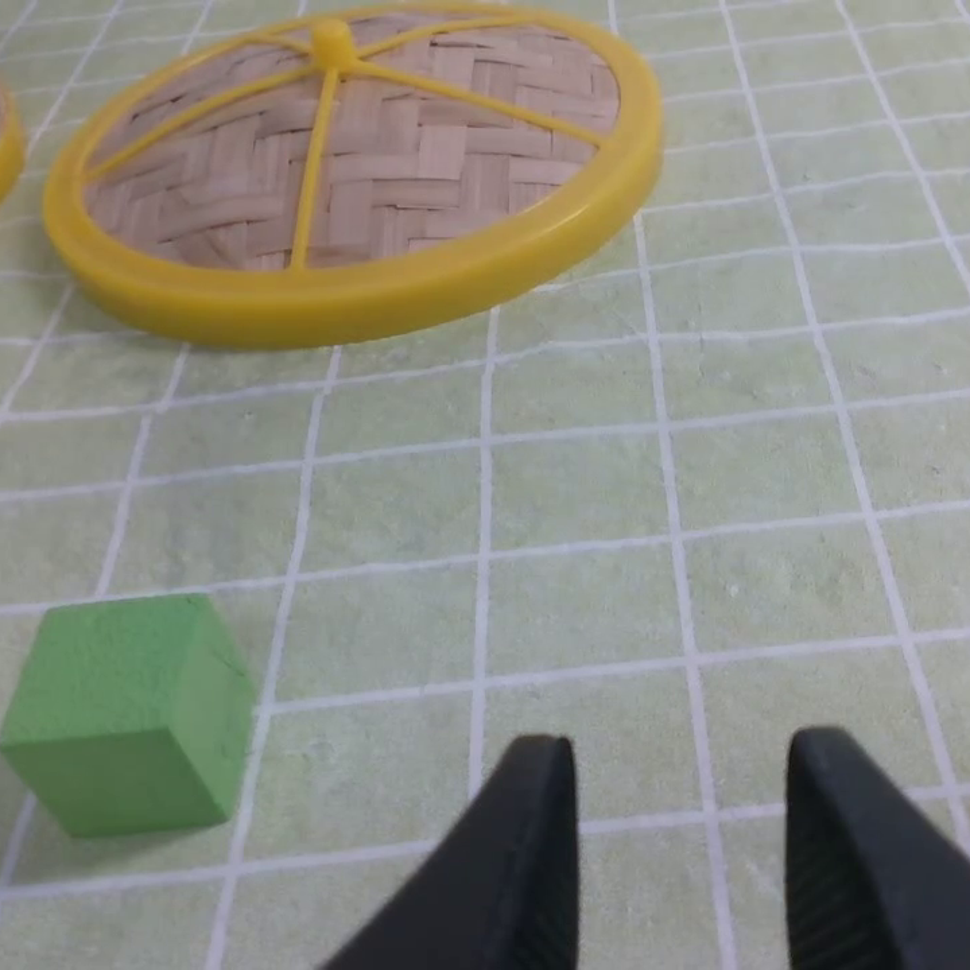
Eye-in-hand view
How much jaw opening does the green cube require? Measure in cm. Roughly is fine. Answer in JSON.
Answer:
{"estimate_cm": 5}
